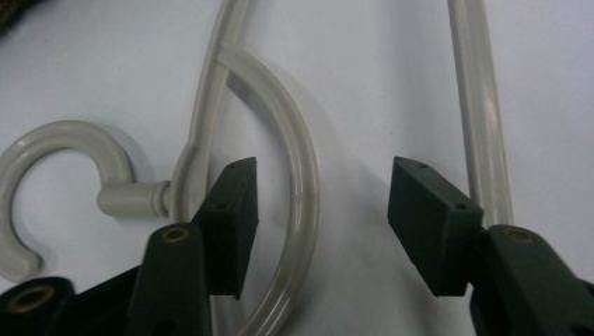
How far into the scene is the curved inner bar at 301,174, counting from the camera?
Answer: 0.115 meters
Determine whether the hook at 63,140 is positioned farther from the camera than point 464,284. Return a boolean.
Answer: true
camera to point 223,262 distance pls
Answer: 0.072 meters
how far away is the curved inner bar at 301,174 from the hook at 63,140
Answer: 0.101 meters
Quick one: depth of point 301,62?
Answer: 0.131 meters
